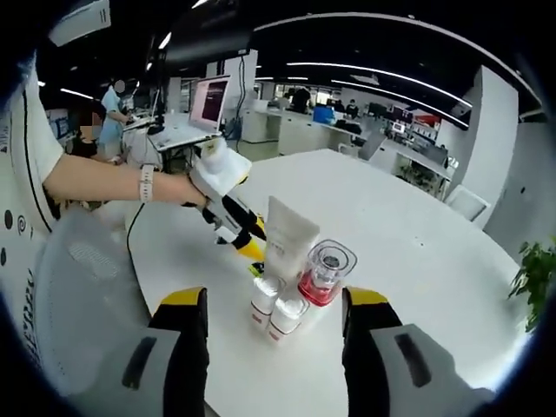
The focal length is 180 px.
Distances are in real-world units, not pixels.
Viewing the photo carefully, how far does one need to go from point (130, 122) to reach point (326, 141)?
2560 millimetres

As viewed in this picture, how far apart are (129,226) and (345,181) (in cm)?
76.6

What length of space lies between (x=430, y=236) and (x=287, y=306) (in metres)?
0.580

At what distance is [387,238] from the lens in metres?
0.426

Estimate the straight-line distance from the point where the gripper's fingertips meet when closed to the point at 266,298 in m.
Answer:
0.051

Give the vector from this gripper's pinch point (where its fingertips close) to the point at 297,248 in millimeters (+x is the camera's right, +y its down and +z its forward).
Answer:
(9, -21, 33)

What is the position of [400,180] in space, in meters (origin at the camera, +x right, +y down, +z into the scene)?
(0.700, -0.162, 0.852)

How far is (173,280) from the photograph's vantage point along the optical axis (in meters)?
0.275

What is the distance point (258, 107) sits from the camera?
3.281 m

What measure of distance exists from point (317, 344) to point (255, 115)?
375.5cm

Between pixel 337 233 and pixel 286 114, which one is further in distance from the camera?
pixel 286 114

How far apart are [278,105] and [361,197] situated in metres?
4.119

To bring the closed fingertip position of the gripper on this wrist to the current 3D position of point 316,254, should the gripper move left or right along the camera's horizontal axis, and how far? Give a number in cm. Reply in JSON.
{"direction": "right", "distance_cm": 2.3}

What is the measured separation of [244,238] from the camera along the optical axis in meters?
0.283

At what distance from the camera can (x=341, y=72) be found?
394.5 centimetres

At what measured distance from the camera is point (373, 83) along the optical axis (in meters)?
3.775

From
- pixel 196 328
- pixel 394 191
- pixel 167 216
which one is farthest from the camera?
pixel 394 191

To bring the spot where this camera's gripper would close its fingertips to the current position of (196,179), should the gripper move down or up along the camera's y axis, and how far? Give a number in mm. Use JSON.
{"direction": "up", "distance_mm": 98}

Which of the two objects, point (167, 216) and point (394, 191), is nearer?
point (167, 216)

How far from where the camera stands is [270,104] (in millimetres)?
3806

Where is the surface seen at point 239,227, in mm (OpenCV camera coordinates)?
(-56, 28, 283)

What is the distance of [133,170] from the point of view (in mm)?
210

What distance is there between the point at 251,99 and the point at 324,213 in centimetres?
369.5

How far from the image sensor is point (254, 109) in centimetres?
326.8

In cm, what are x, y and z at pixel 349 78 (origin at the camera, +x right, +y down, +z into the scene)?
(214.9, -376.7, 400.4)

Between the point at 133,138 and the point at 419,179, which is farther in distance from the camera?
the point at 419,179

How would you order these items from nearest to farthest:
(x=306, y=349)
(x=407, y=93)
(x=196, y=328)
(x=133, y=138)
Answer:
(x=196, y=328) < (x=306, y=349) < (x=133, y=138) < (x=407, y=93)
